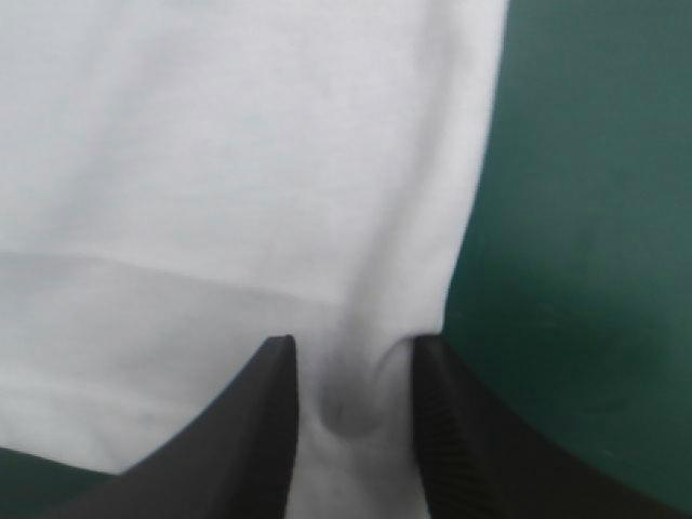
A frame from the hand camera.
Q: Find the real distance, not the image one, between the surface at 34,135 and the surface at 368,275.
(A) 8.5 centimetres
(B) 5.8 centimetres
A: (A)
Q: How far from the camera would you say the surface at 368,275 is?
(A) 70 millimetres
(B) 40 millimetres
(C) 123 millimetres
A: (C)
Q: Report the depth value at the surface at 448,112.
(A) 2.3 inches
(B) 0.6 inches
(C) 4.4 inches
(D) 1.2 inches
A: (C)
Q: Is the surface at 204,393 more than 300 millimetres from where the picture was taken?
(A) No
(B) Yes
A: (A)
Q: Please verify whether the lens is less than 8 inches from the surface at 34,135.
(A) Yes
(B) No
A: (A)
